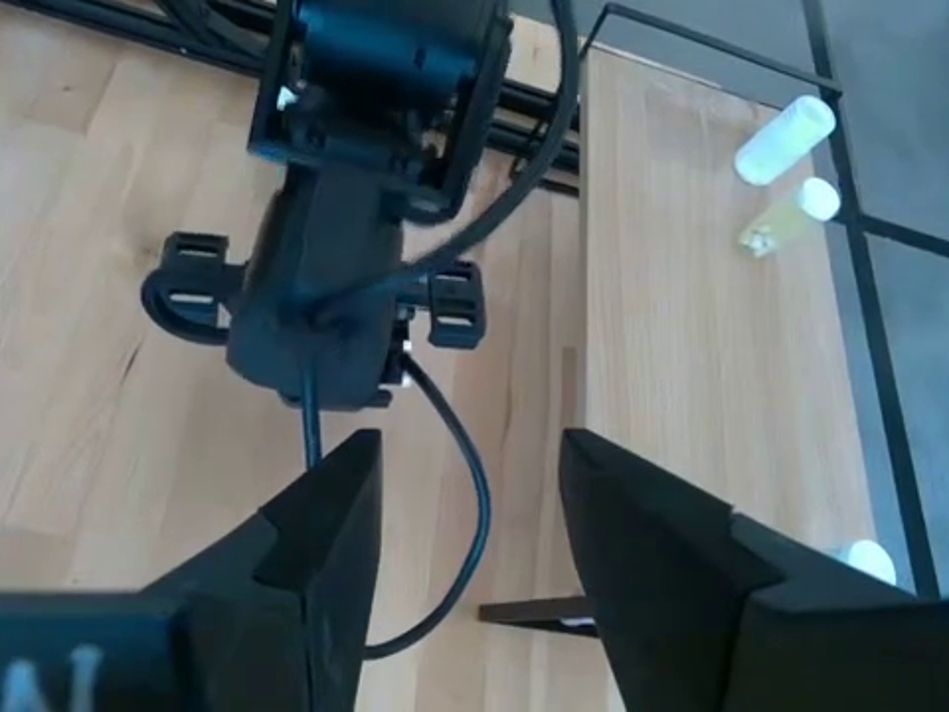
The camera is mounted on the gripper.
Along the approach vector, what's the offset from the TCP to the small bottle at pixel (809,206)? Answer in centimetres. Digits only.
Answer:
30.8
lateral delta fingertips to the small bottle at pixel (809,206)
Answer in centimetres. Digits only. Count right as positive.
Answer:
+24.5
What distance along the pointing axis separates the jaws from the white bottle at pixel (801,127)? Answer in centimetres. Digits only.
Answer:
36.2
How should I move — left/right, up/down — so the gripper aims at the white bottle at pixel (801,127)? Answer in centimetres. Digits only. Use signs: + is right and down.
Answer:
(+26.1, -4.6)
